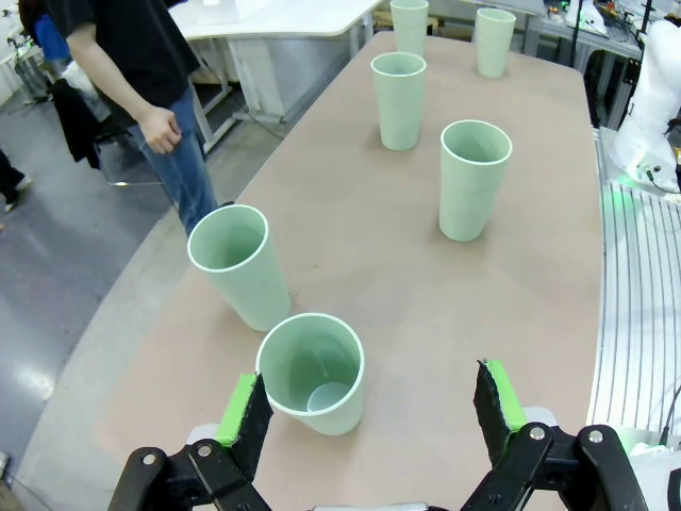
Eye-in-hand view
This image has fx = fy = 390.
### Let me know whether the surface at 169,493 is farther from the camera than 20 cm.
No

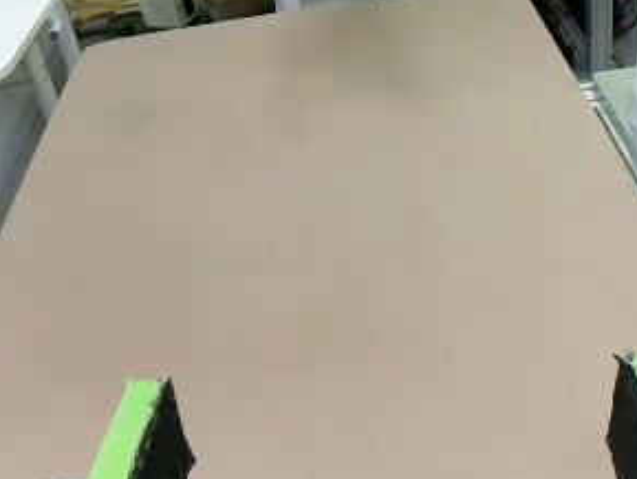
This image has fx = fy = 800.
### Let me know whether the surface at 448,133 is farther from the camera than 200 cm.
No

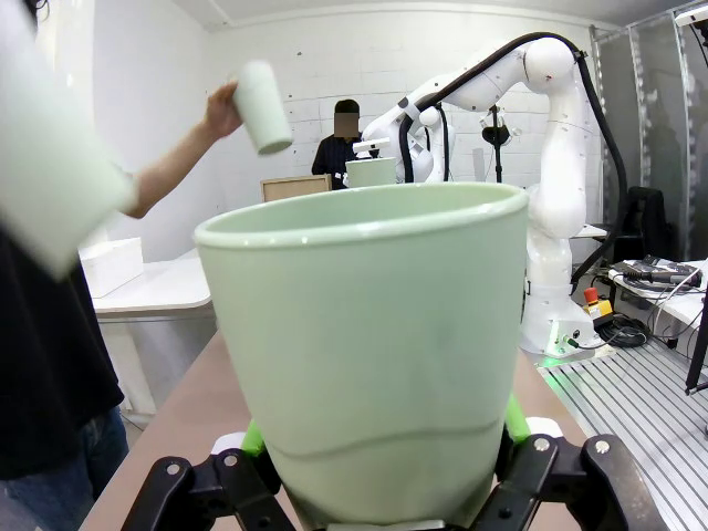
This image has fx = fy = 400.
### Let me know whether the surface at 295,374 is farther from the camera than 4 cm.
Yes

